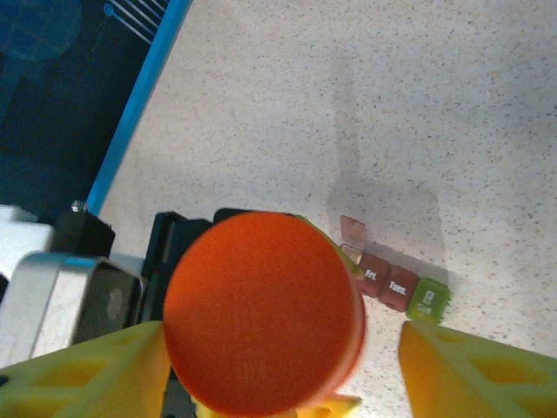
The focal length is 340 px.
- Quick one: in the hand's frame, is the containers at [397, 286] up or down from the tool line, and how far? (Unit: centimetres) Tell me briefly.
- Move 13.4 cm down.
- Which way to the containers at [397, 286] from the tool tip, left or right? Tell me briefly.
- The answer is right.
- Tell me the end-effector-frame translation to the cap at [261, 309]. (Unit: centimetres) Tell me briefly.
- It needs 0.6 cm left, 1.6 cm up and 0.6 cm back.
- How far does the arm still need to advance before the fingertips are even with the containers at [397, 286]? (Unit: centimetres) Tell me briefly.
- About 19.1 cm.
